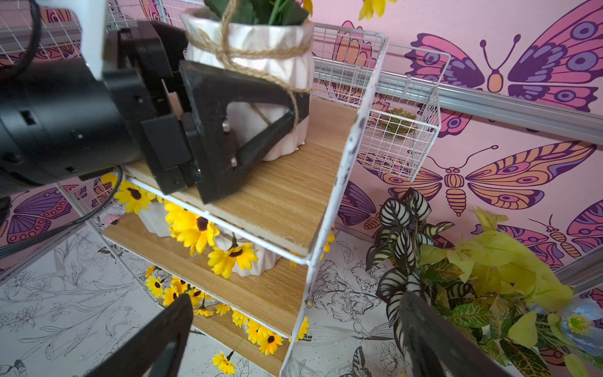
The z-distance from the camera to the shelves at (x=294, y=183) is 15 cm.
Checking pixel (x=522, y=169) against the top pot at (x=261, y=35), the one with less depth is the top pot at (x=261, y=35).
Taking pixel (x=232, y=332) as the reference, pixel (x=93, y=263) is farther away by 8 cm.
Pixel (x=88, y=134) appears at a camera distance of 10 cm.
